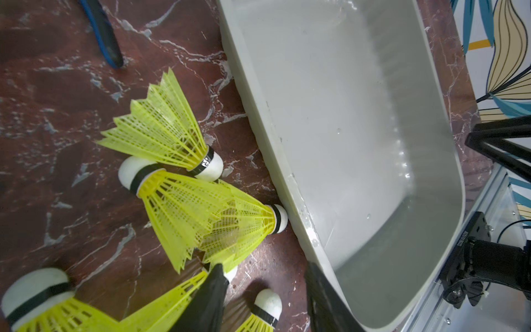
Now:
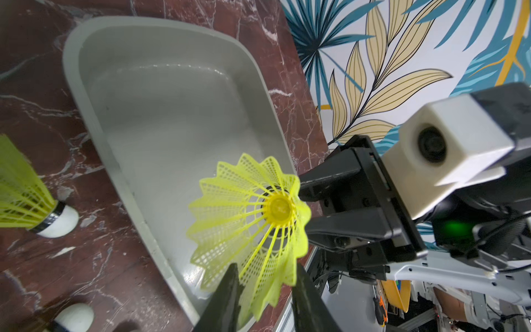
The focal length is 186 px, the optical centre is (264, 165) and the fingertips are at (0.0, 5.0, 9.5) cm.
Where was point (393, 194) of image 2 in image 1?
out of view
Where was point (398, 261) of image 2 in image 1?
out of view
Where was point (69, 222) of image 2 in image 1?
[217, 168]
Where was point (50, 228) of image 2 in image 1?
[205, 171]
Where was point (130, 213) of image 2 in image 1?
[277, 162]
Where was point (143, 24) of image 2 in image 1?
out of view
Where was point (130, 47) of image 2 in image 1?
out of view
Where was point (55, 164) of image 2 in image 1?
[200, 111]
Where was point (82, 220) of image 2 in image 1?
[223, 169]
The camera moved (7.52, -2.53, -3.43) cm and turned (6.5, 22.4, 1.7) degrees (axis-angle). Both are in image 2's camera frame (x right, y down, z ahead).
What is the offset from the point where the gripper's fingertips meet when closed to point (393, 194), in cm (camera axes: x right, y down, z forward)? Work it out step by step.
In image 1: out of view, so can't triangulate
Depth by eye ≈ 14.7 cm
Right of the camera = (x − centre x) × depth / focal length = (393 − 264) × 14.7 / 186 = 10.2 cm
Down from the camera = (y − centre y) × depth / focal length = (194 − 165) × 14.7 / 186 = 2.3 cm
From the fingertips = (right, down, depth) − fingertips = (10.2, 2.3, 14.7) − (0.0, 5.0, 9.5) = (10.2, -2.7, 5.2) cm
Between the fingers? no
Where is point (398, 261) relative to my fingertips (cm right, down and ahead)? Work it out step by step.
In image 1: out of view, so can't triangulate
Depth by eye ≈ 14.0 cm
Right of the camera ≈ 10.1 cm
Down from the camera ≈ 6.8 cm
From the fingertips = (right, down, depth) − fingertips = (10.1, 6.8, 14.0) − (0.0, 5.0, 9.5) = (10.1, 1.8, 4.5) cm
Between the fingers? no
